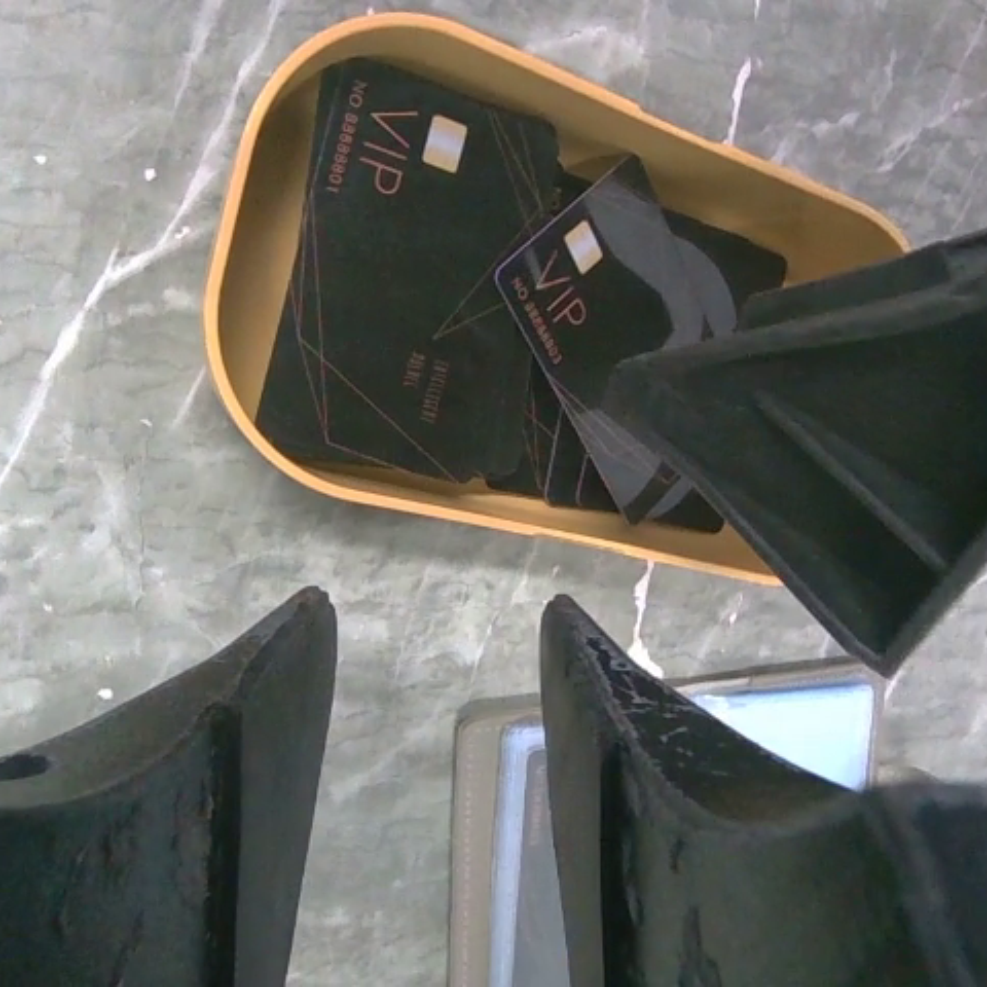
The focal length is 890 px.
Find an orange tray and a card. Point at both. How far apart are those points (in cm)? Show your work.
Orange tray: pixel (733, 190), depth ~ 22.7 cm
Card: pixel (399, 360), depth ~ 20.6 cm
Offset in the image plane ~ 9.6 cm
Depth offset = 22.7 - 20.6 = 2.1 cm
Straight-line distance = sqrt(offset in the image plane**2 + depth offset**2) = sqrt(9.6**2 + 2.1**2) = 9.8 cm
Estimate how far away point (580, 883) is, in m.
0.085
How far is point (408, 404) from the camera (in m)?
0.208
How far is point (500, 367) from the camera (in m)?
0.215
